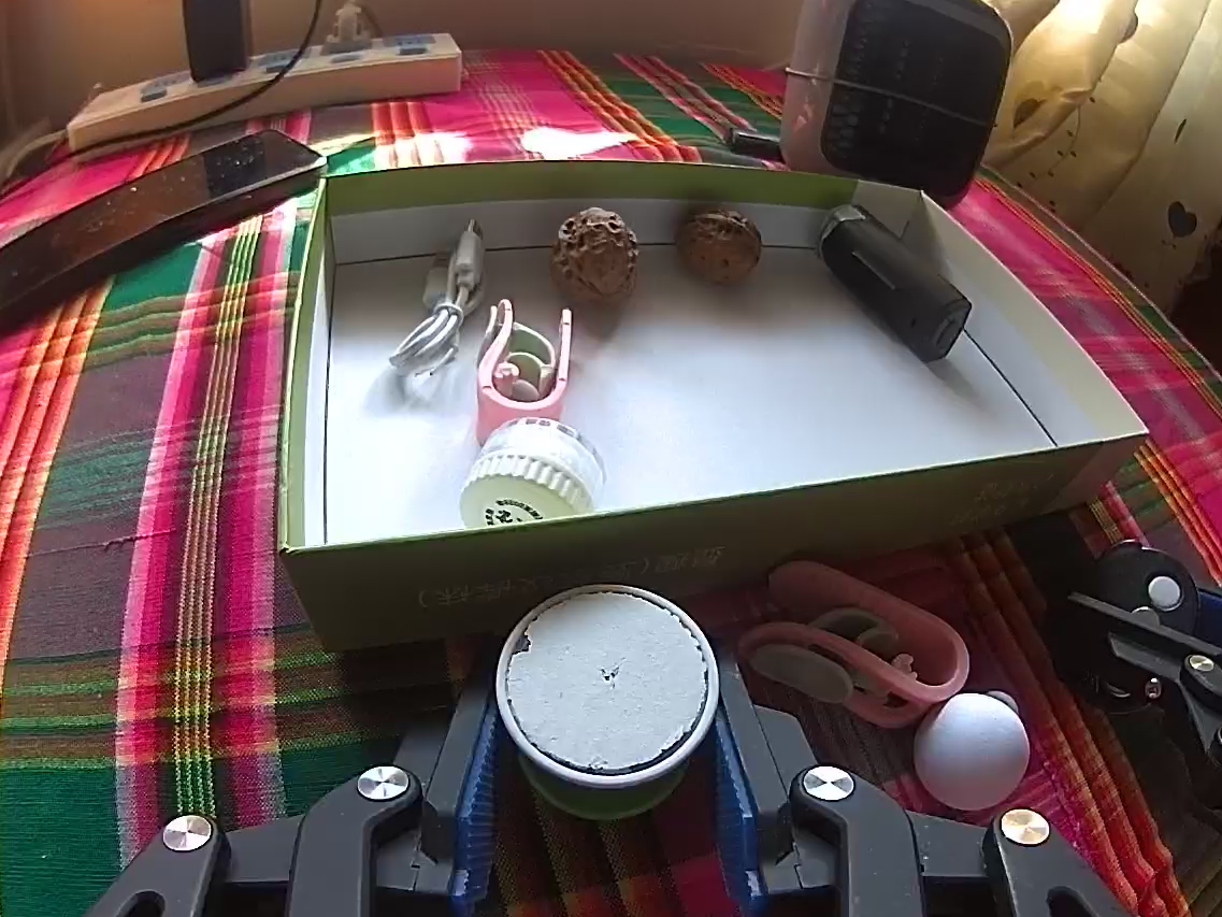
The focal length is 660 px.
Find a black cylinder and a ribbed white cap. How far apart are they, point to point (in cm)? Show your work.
Black cylinder: pixel (893, 283), depth ≈ 21.0 cm
Ribbed white cap: pixel (535, 476), depth ≈ 12.1 cm
Difference in the image plane ≈ 13.5 cm
Depth difference = 21.0 - 12.1 = 8.9 cm
Distance = sqrt(difference in the image plane^2 + depth difference^2) = sqrt(13.5^2 + 8.9^2) = 16.2 cm
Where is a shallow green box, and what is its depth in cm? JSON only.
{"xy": [667, 560], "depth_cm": 12.5}
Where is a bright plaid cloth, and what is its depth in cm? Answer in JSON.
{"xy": [66, 619], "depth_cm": 11.5}
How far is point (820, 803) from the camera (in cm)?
7.4
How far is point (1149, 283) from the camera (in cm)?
65.0
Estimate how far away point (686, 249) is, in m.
0.215
